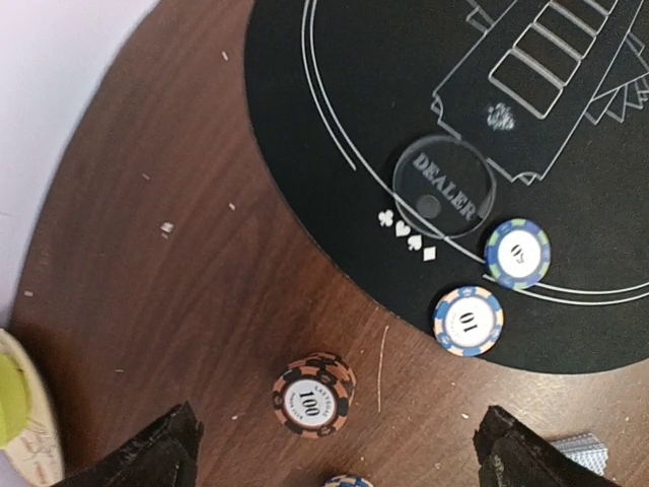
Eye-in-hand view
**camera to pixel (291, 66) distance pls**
21.2 cm.

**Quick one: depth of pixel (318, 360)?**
18.1 cm.

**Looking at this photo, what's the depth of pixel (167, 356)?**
22.3 cm.

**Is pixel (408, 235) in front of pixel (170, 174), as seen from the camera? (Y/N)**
Y.

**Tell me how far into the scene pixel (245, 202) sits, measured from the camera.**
21.6 cm.

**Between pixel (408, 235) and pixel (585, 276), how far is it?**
11.8 cm.

